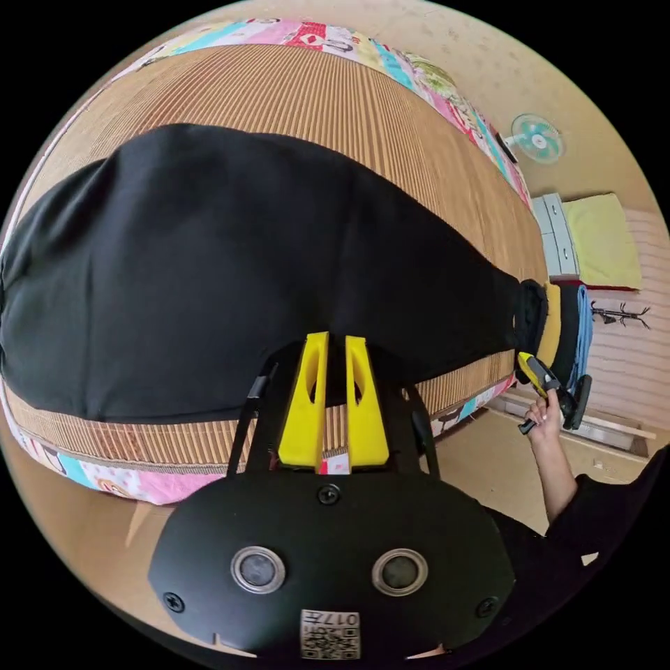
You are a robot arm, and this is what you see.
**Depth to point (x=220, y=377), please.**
Roughly 113 millimetres.

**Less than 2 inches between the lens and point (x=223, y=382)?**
No.

